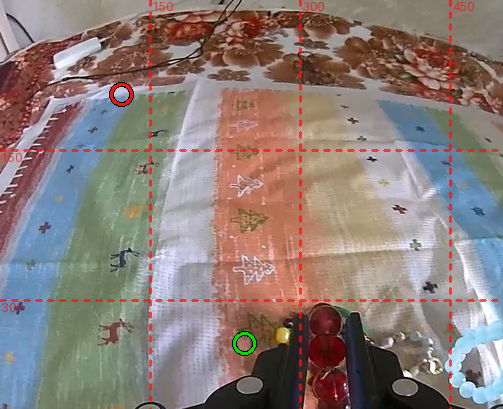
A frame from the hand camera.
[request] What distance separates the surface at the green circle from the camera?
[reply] The depth is 11 inches.
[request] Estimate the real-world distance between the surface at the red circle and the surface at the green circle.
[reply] About 22 inches, straight-line.
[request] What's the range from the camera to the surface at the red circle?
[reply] It's about 24 inches away.
